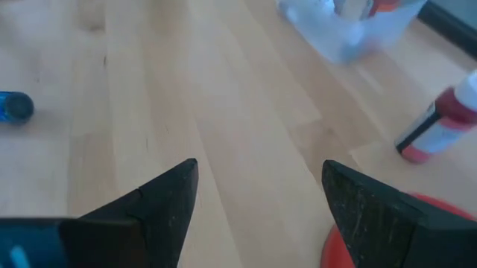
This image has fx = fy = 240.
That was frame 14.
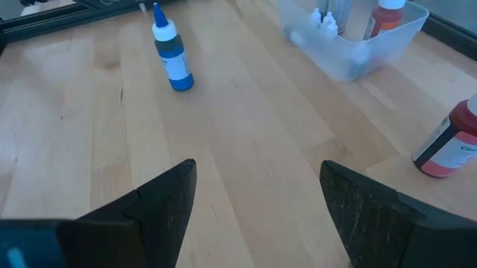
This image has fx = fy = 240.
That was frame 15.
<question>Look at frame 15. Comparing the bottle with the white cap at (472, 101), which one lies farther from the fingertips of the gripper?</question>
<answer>bottle</answer>
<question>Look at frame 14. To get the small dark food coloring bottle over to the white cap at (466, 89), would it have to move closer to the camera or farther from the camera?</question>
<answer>closer</answer>
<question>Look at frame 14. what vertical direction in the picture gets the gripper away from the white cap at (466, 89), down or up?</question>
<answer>down</answer>
